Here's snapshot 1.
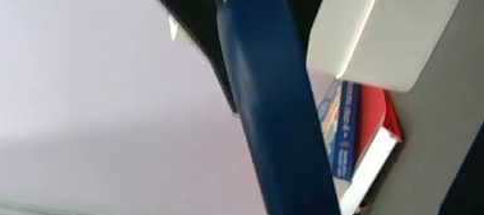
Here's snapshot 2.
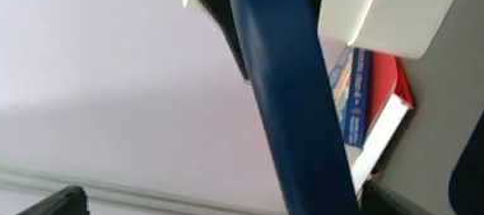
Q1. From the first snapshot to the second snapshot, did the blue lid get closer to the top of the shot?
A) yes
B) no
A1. A)

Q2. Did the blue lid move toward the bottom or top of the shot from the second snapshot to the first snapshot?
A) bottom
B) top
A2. A)

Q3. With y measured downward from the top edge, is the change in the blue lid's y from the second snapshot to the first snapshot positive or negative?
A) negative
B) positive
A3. B)

